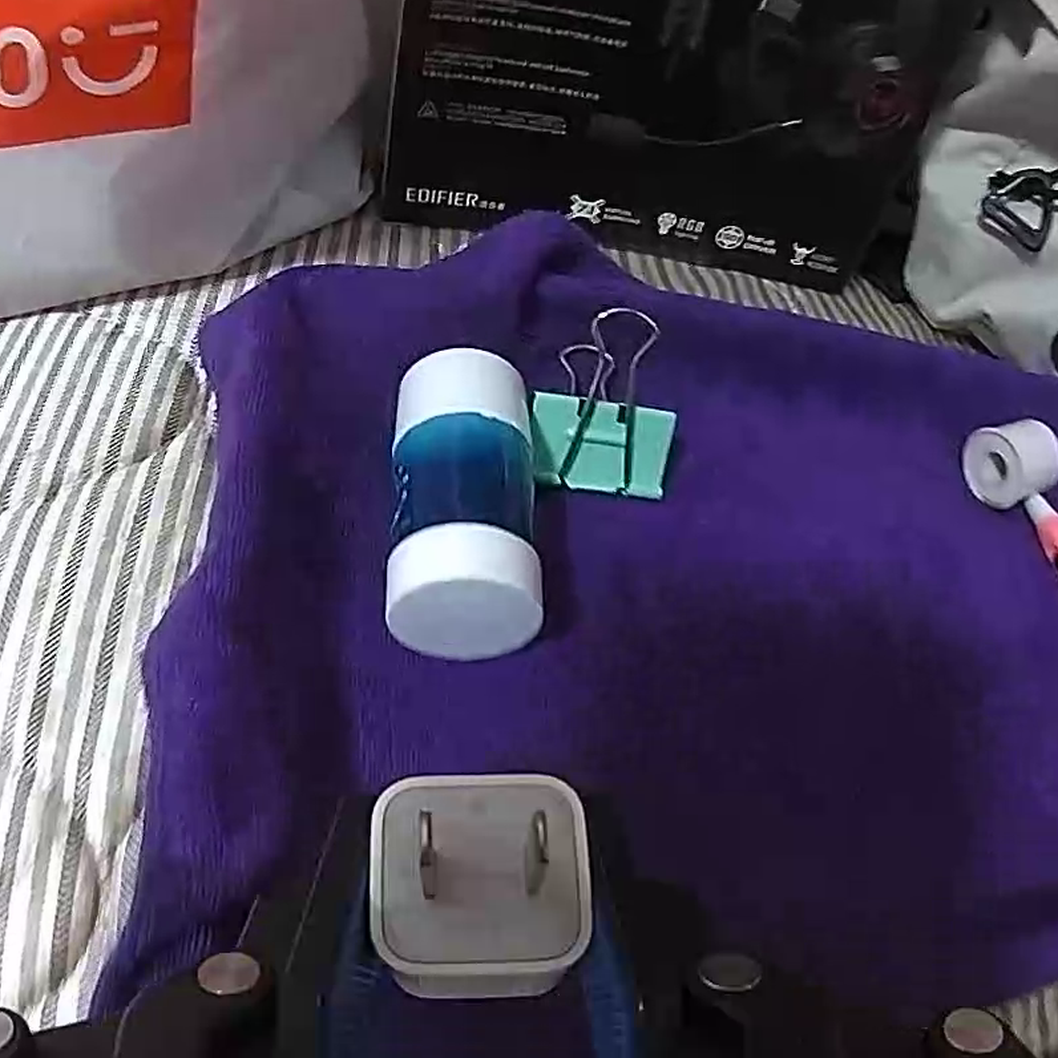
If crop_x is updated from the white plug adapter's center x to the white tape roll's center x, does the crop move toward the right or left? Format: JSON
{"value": "right"}
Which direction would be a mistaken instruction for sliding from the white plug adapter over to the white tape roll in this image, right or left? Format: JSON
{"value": "left"}
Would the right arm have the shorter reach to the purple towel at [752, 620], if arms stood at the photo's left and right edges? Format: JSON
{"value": "yes"}
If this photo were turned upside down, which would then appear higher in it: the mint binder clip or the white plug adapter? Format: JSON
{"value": "the white plug adapter"}
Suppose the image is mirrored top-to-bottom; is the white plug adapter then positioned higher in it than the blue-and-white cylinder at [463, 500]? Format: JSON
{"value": "yes"}
